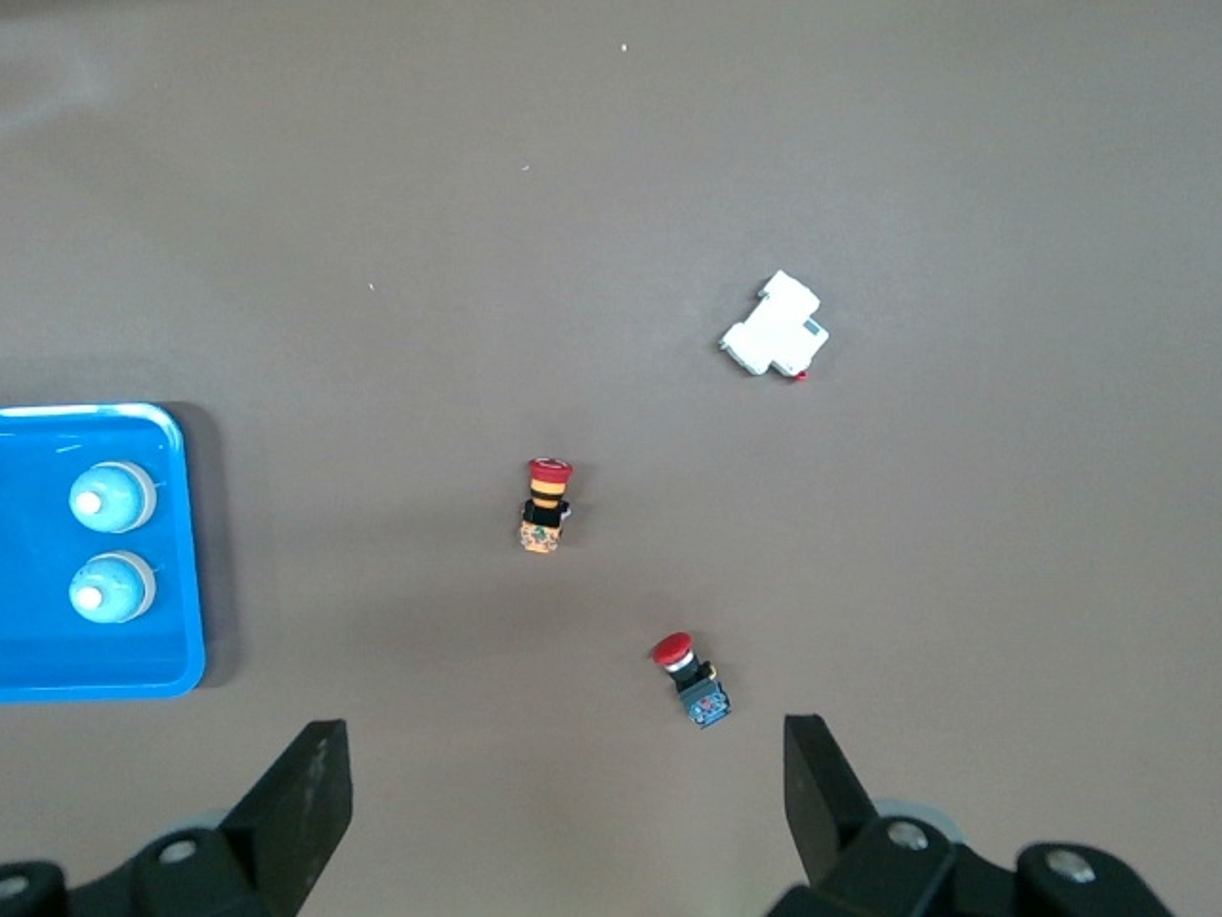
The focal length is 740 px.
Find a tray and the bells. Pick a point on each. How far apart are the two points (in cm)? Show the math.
Tray: at (37, 667), depth ≈ 68.2 cm
Bells: at (109, 495), depth ≈ 62.7 cm
Difference in the image plane ≈ 19.4 cm
Depth difference = 68.2 - 62.7 = 5.5 cm
Straight-line distance = √(difference in the image plane² + depth difference²) = √(19.4² + 5.5²) = 20.2 cm
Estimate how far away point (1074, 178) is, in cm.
61.6
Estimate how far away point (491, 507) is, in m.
0.66
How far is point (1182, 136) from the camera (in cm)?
61.0
